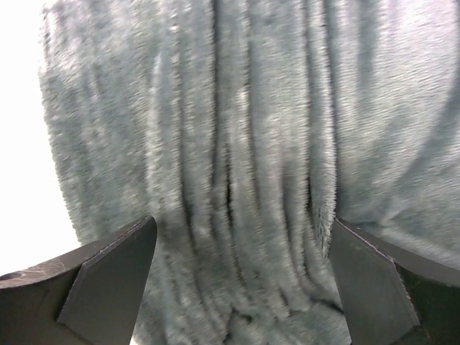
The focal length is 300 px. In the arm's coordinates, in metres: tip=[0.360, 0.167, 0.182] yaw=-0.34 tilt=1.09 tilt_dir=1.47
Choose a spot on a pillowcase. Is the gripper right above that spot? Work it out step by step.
Pillowcase: pixel (250, 174)
Spot straight below the gripper: (237, 221)
Error right in the image ≈ 0.010 m
Error up in the image ≈ 0.022 m
Image right, in the arm's axes = (cos(yaw), sin(yaw)) = (cos(-0.34), sin(-0.34)) = (0.943, -0.333)
Image up, in the arm's axes = (-sin(yaw), cos(yaw)) = (0.333, 0.943)
Move = error right × image right + error up × image up = 0.010 × (0.943, -0.333) + 0.022 × (0.333, 0.943) = (0.017, 0.017) m
Target = tip + move = (0.360, 0.167) + (0.017, 0.017) = (0.377, 0.184) m
Length of the move = √(0.017² + 0.017²) = 0.024 m
Lined up (within 0.02 m)? 0.024 ≥ 0.02, so no
